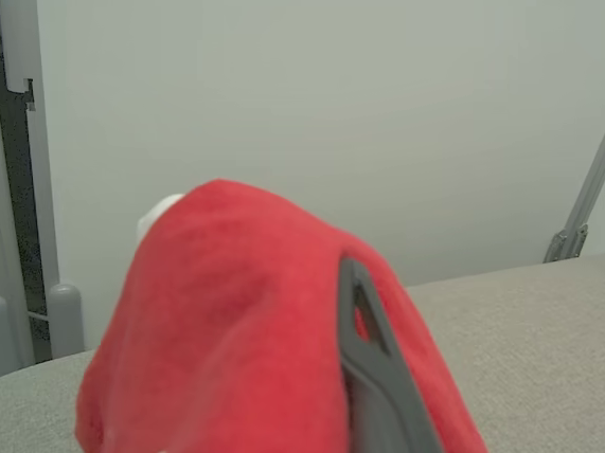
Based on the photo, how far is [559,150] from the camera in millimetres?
1000

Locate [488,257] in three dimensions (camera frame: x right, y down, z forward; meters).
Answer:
(0.394, 0.066, 1.070)

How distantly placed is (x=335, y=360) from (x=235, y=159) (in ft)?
2.084

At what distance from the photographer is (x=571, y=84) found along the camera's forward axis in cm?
91.7

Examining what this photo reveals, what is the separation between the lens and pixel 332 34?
2.177 feet

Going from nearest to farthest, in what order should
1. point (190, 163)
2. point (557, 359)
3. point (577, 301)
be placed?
point (557, 359) < point (577, 301) < point (190, 163)

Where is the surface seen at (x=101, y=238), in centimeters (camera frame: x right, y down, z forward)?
(-25.2, 1.6, 66.1)

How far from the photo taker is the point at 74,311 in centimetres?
68.7

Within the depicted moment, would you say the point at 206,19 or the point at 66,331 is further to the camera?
the point at 66,331

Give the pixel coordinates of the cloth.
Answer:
[232, 380]

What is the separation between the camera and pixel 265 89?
0.660 metres

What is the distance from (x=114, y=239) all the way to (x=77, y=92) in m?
0.191

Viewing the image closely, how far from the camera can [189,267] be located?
0.092m

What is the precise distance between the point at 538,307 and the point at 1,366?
663 mm

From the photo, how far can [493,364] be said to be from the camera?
1.413ft

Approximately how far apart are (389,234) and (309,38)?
375 millimetres

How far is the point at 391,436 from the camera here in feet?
0.204

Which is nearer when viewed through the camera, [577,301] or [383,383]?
[383,383]
